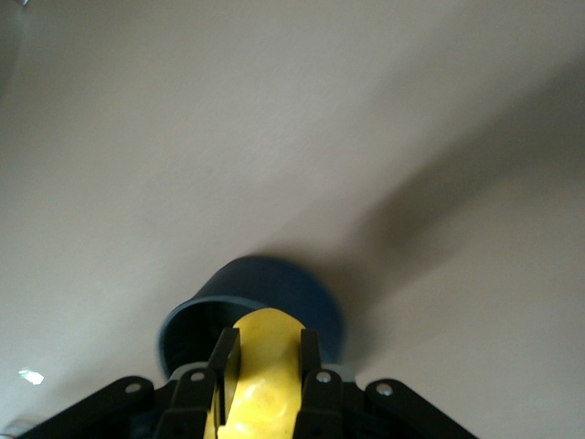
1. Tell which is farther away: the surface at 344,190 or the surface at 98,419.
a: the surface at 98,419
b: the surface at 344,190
b
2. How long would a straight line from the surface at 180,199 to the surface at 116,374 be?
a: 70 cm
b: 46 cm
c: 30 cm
c
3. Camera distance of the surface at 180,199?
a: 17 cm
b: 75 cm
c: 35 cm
c
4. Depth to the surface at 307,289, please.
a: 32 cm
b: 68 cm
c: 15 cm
a
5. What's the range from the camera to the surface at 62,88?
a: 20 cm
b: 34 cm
b
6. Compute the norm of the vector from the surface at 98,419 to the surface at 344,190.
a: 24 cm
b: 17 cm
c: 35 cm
a
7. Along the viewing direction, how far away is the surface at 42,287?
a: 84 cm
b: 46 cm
b
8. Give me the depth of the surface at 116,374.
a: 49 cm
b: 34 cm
a
